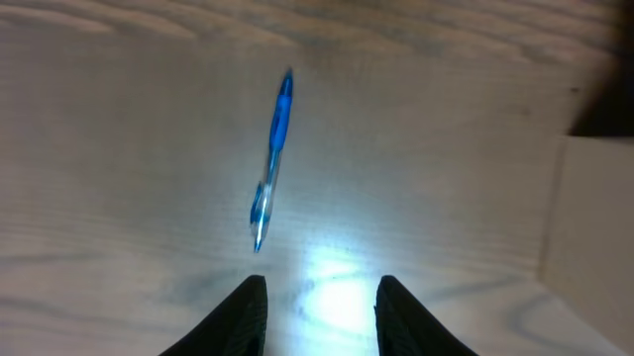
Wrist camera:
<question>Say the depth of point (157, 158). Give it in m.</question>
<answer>Somewhere near 0.257 metres.</answer>
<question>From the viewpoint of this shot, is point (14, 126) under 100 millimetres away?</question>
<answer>no</answer>
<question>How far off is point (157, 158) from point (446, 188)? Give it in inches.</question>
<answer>About 9.3 inches.</answer>
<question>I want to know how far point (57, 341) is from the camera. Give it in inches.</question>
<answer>It's 11.7 inches away.</answer>
